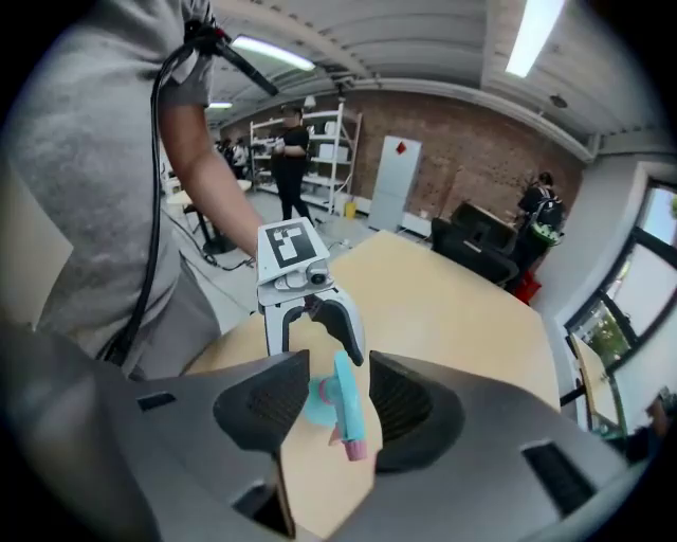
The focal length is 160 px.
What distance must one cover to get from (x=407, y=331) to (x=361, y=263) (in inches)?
11.41

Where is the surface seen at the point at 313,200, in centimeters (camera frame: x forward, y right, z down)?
(298.8, -48.6, -145.9)

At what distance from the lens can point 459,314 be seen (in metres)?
0.444

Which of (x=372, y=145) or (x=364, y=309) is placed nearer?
(x=364, y=309)

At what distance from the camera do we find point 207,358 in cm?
27.1

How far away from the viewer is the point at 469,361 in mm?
323

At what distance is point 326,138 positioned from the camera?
2.231 meters

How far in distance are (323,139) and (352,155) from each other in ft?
2.202

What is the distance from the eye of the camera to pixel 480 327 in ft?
1.338

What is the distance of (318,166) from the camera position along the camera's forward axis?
304.2 centimetres

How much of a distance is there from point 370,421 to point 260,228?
36.3cm

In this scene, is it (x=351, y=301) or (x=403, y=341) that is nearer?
(x=351, y=301)

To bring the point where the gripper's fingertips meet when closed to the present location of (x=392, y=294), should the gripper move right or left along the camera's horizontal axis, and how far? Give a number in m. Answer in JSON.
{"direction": "right", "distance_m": 0.177}

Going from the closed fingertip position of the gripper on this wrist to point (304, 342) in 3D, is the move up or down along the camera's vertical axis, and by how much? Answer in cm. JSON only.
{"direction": "down", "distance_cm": 10.1}

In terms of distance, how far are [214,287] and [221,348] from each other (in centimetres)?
150.0

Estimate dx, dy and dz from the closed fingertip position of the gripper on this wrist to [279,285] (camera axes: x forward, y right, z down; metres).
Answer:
(0.074, -0.061, -0.040)

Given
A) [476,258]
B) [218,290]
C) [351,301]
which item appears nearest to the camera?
[351,301]

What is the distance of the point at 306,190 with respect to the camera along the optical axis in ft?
10.909

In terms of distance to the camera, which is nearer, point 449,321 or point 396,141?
point 449,321

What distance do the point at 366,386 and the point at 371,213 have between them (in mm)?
2656

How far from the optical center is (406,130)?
78.82 inches

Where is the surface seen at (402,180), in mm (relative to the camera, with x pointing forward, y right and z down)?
(2030, 931, -1356)

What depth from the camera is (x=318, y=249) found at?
7.80 inches

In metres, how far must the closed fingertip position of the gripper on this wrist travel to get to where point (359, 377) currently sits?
0.249

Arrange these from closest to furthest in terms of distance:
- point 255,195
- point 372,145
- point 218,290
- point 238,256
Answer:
point 218,290 < point 238,256 < point 372,145 < point 255,195

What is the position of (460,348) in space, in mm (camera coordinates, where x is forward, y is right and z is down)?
(353, 337, 205)

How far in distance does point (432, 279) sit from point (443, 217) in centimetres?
255.3
